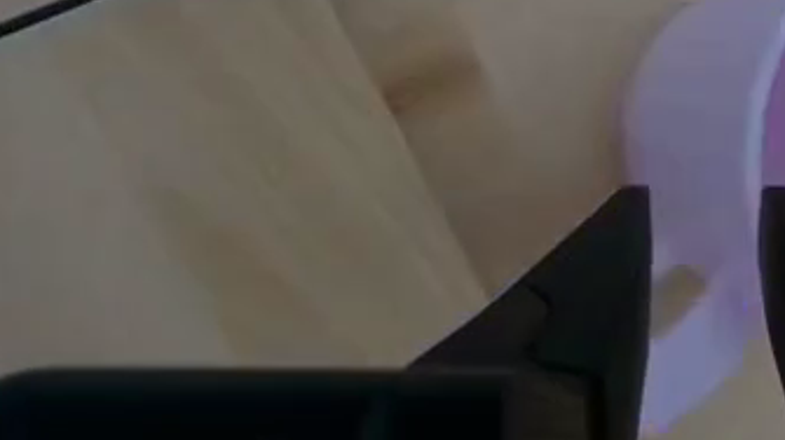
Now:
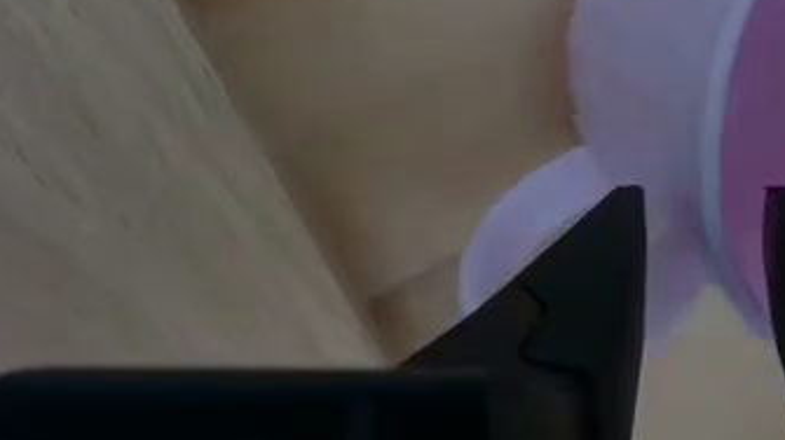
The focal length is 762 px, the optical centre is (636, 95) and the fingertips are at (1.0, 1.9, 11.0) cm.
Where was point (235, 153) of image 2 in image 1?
[425, 219]
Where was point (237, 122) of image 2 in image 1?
[428, 195]
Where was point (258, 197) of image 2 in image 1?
[440, 255]
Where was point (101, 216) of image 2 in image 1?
[323, 264]
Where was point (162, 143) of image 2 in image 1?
[373, 211]
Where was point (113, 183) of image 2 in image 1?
[335, 242]
